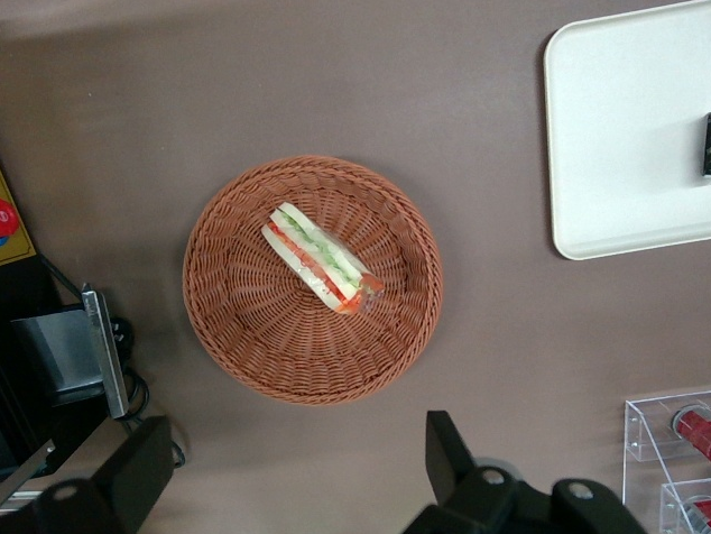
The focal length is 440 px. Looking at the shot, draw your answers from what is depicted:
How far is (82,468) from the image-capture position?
2.036ft

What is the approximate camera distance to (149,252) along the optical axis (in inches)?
21.20

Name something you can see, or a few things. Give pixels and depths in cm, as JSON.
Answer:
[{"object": "basket", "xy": [228, 323], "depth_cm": 53.3}]

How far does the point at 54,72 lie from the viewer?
0.487m

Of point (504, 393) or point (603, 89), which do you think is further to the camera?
point (504, 393)

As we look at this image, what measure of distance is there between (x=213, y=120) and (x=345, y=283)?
0.827 ft

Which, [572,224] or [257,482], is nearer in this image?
[572,224]

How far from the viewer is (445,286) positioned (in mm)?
550

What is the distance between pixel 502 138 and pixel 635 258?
0.756ft

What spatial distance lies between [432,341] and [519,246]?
0.164 metres

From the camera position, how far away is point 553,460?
24.24 inches

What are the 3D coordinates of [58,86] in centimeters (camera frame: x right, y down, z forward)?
(-33.2, -20.2, 49.1)

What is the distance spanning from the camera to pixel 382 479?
0.624 meters

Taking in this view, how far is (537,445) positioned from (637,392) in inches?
6.08

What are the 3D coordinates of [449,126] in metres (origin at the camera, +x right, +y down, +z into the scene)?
(0.108, -0.162, 0.501)

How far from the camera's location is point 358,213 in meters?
0.510

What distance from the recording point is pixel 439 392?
587 millimetres
